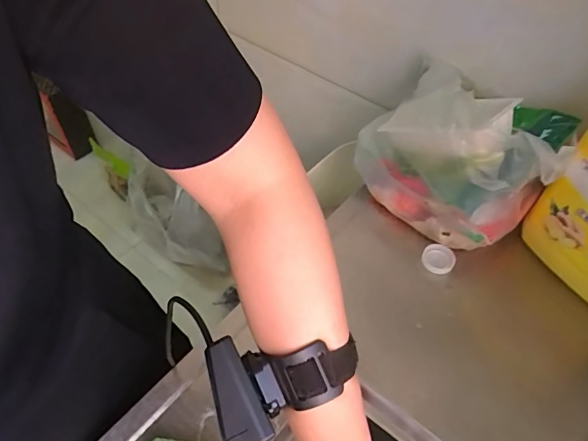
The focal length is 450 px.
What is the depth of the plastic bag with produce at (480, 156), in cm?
55.9
